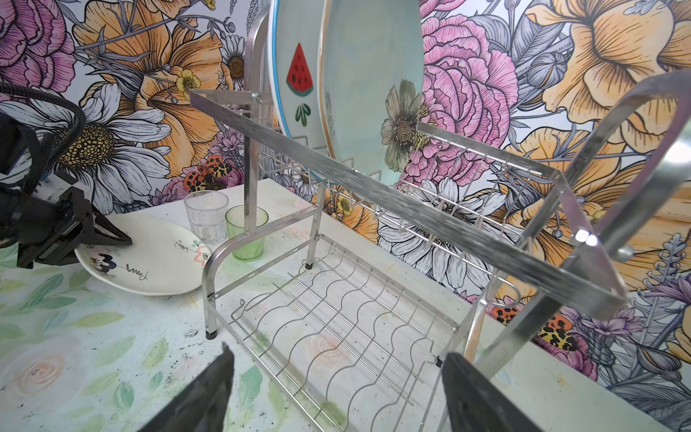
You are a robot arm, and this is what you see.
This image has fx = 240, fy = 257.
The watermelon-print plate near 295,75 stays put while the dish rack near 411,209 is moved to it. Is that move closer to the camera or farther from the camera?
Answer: farther
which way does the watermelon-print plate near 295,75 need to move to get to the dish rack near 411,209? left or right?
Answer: right
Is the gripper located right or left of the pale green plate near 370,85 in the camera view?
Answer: left
